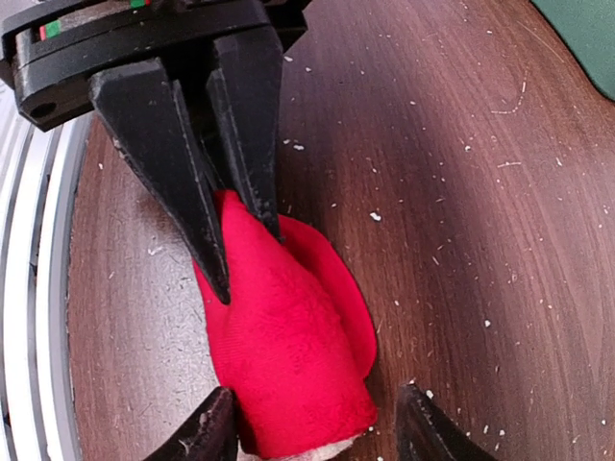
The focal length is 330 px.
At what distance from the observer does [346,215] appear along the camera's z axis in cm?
14.6

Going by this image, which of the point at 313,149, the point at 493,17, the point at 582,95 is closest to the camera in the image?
the point at 313,149

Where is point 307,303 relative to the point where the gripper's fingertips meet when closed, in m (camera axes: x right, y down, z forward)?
(-0.003, -0.033, 0.000)

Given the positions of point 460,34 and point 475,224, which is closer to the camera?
point 475,224

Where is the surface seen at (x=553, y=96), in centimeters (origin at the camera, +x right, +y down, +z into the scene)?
(17.7, -9.7, 18.1)

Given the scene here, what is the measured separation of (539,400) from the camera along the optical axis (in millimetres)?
117

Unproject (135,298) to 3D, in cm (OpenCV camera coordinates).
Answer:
(-8.0, 3.2, 13.1)

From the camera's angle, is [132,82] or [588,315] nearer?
[132,82]

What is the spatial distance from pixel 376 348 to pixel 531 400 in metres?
0.09

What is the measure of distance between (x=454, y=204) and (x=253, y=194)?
103 millimetres

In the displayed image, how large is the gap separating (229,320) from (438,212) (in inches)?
4.18

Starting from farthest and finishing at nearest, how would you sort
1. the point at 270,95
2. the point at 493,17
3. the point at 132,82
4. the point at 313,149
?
1. the point at 493,17
2. the point at 313,149
3. the point at 270,95
4. the point at 132,82

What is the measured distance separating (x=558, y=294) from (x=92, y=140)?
10.76 inches

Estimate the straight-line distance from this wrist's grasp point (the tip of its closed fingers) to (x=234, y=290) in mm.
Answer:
44

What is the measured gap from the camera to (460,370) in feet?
0.41

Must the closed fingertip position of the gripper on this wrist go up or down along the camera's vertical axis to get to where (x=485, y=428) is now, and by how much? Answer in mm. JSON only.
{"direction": "down", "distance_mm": 36}

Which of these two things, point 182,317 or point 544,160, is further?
point 544,160

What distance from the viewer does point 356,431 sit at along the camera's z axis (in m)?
0.08

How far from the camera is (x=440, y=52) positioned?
18.7cm

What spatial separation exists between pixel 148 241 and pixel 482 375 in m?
0.17

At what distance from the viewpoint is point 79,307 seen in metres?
0.13

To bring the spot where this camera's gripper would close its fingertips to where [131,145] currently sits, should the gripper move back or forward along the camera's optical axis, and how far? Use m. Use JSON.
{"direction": "back", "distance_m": 0.023}

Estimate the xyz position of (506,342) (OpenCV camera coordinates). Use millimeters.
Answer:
(91, 53, 127)

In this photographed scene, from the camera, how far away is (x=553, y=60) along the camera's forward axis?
197 mm

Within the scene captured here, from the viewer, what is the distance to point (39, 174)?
0.15 meters

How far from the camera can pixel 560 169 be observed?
0.524ft

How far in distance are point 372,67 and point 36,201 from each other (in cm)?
21.7
